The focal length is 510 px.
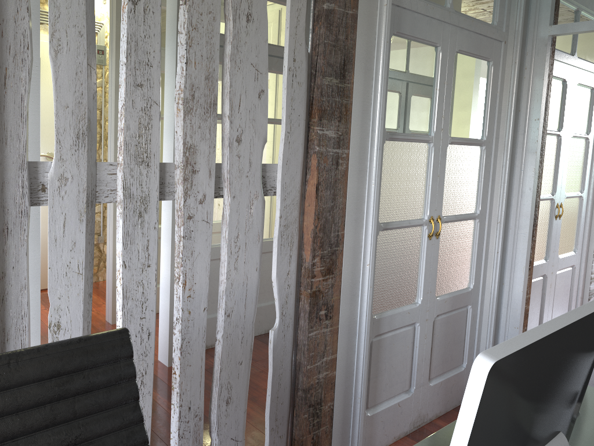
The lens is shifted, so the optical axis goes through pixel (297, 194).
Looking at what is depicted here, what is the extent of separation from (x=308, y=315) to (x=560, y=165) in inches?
96.4

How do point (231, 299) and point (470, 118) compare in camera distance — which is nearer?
point (231, 299)

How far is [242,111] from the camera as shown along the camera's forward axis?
1.75 metres

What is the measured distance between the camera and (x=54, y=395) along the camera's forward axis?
3.58 feet

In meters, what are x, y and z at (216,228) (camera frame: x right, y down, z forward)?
(-0.72, 0.30, 4.56)

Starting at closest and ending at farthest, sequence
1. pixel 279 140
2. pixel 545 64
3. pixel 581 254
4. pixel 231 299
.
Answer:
pixel 231 299
pixel 545 64
pixel 581 254
pixel 279 140

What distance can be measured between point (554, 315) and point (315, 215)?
2728 mm

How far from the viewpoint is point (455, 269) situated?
2.82 metres

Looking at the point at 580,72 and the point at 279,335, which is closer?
the point at 279,335

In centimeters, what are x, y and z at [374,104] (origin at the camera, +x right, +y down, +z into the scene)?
(32, -37, 212)

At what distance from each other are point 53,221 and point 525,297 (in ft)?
8.71

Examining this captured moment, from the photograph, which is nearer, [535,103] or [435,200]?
[435,200]

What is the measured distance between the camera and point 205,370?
10.8 feet

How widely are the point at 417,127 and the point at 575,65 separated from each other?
179cm

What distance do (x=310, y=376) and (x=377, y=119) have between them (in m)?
1.08

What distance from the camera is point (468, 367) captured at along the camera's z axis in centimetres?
301

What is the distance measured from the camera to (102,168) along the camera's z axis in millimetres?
1470

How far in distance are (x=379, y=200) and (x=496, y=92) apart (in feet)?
3.67

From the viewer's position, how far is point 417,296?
8.55 feet

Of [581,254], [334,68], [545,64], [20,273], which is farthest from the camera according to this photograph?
[581,254]

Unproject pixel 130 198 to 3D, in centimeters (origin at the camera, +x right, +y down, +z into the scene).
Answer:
(-49, 1, 152)

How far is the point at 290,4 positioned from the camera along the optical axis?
183 cm

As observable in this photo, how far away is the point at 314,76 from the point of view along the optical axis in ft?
6.38
